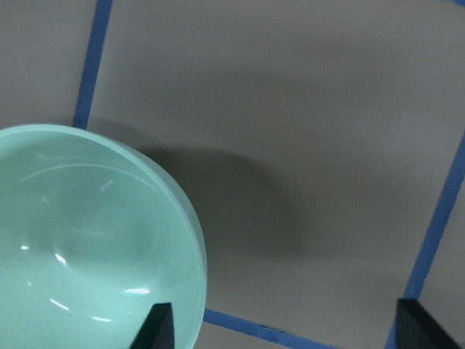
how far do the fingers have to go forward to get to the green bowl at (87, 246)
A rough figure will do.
0.07 meters
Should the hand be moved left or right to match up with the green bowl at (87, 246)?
left
